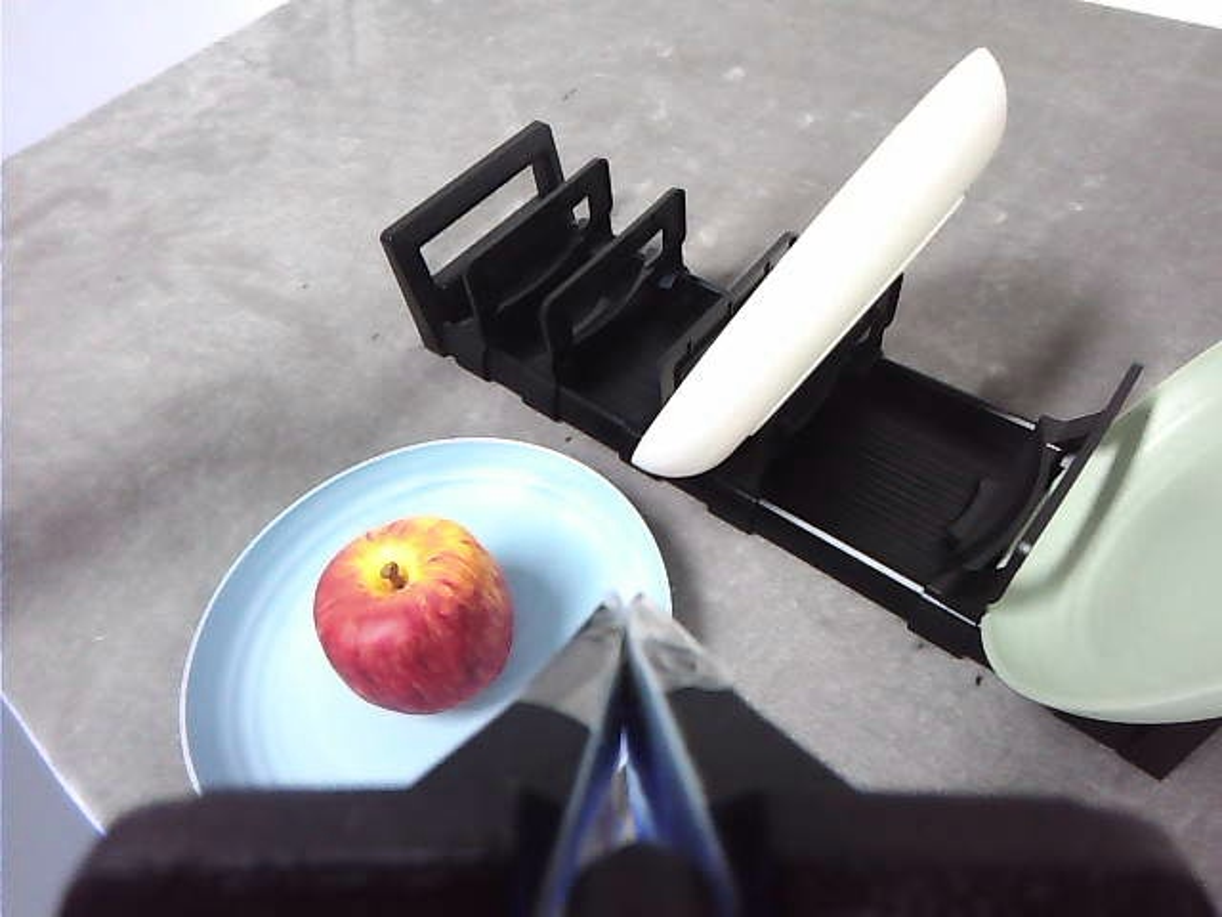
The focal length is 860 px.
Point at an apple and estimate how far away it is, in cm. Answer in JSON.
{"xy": [413, 606], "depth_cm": 30.5}
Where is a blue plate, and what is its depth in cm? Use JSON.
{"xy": [273, 717], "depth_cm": 35.4}
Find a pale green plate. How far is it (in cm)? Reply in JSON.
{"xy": [1104, 629], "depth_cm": 30.3}
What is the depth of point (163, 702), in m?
0.37
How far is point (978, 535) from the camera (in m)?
0.35
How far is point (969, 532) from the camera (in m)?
0.36
